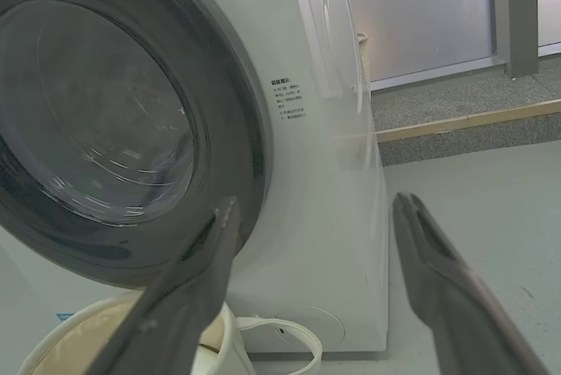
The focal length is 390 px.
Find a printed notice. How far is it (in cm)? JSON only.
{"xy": [288, 91], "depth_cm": 44.0}
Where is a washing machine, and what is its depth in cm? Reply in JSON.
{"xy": [97, 8], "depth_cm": 42.1}
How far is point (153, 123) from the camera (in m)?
0.541
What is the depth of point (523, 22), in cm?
117.7
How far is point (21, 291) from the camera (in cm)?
113.0
